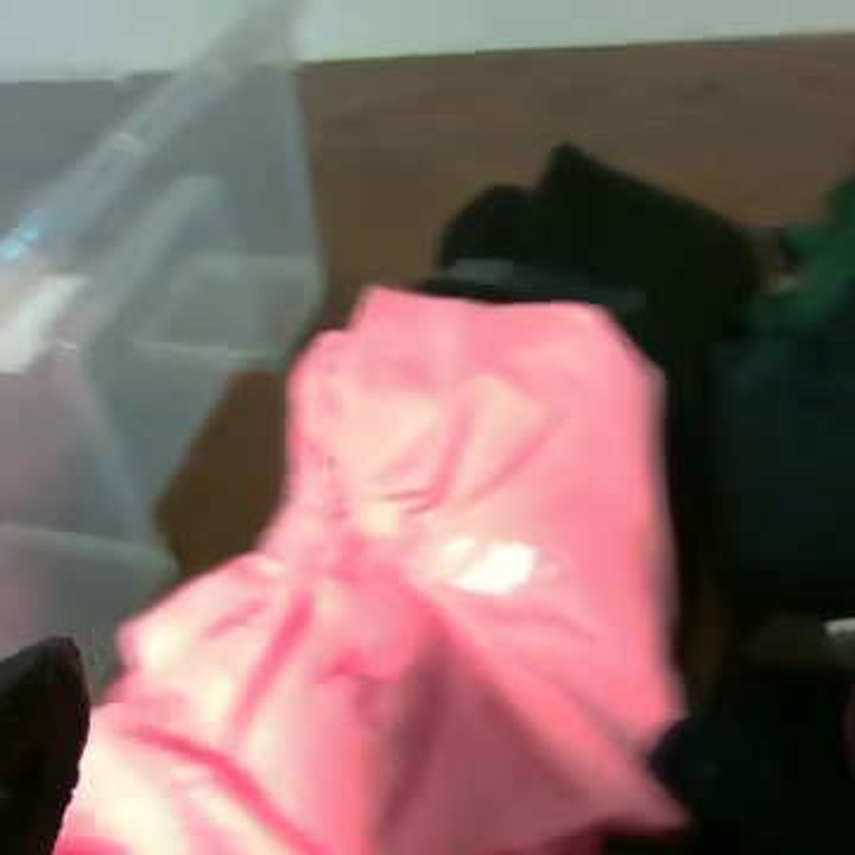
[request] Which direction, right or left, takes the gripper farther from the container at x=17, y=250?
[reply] right
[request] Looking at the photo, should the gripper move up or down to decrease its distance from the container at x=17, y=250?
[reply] up
